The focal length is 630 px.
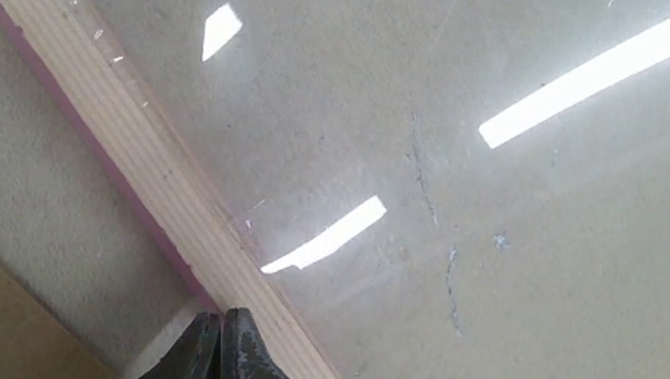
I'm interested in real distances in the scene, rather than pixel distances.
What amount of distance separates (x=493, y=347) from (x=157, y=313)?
4.73 inches

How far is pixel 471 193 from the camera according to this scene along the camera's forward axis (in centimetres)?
21.1

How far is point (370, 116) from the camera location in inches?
7.43

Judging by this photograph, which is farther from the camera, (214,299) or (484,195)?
(484,195)

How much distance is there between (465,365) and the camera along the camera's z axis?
0.702ft

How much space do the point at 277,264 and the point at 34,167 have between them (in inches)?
2.72

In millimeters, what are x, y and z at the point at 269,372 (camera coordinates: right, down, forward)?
(-11, 30, 101)

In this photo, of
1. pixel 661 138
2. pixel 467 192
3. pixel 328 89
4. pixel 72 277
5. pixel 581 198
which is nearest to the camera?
pixel 72 277

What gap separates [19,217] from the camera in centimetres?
13.7

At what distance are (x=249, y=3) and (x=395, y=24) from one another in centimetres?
4.7

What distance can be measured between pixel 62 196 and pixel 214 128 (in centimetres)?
4.3

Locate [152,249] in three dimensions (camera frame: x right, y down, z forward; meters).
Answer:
(-0.046, 0.015, 0.155)

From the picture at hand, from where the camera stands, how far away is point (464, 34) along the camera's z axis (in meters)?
0.205

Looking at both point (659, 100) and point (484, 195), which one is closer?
point (484, 195)

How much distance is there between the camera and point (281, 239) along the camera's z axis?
17.5 cm

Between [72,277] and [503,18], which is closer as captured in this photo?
[72,277]

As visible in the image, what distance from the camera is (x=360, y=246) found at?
189 millimetres

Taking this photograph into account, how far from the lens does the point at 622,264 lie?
253mm

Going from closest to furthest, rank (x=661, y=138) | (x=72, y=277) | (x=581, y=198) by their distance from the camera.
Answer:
(x=72, y=277) < (x=581, y=198) < (x=661, y=138)

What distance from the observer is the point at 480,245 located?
0.703 feet

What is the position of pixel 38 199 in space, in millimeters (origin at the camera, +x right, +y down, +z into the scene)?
(-69, 2, 140)

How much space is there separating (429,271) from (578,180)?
7.2 centimetres

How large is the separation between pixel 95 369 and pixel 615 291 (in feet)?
0.641
